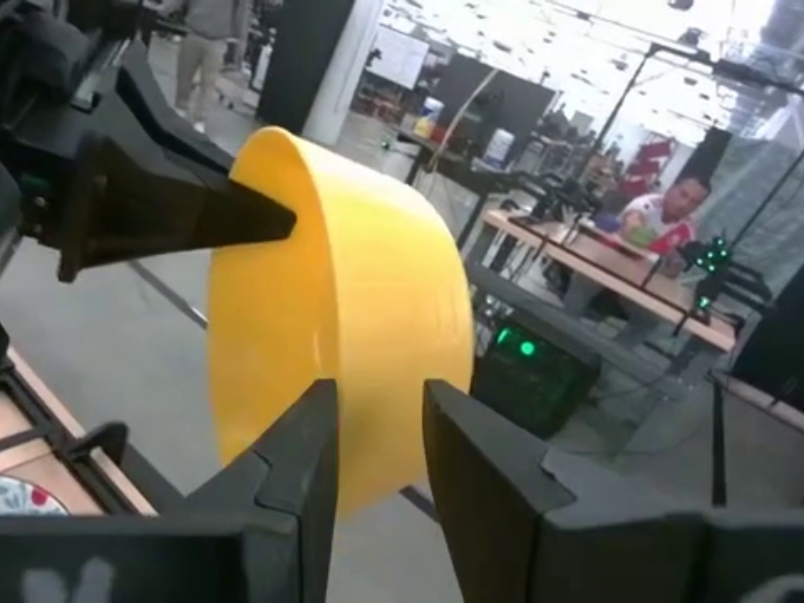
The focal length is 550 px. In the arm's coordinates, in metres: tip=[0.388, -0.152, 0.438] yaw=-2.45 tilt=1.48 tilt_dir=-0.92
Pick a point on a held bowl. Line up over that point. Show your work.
Held bowl: pixel (352, 335)
Where the gripper would land: (358, 437)
Gap right in the image ≈ -0.007 m
Gap up in the image ≈ 0.011 m
Image right, in the arm's axes = (cos(yaw), sin(yaw)) = (cos(-2.45), sin(-2.45)) = (-0.770, -0.638)
Image up, in the arm's axes = (-sin(yaw), cos(yaw)) = (0.638, -0.770)
Move = gap right * image right + gap up * image up = -0.007 * (-0.770, -0.638) + 0.011 * (0.638, -0.770) = (0.012, -0.004) m
Goal = tip + move = (0.388, -0.152) + (0.012, -0.004) = (0.400, -0.156) m
Distance to move = sqrt(0.012^2 + (-0.004)^2) = 0.013 m
Lined up before moving (within 0.02 m)? 0.013 < 0.02, so yes
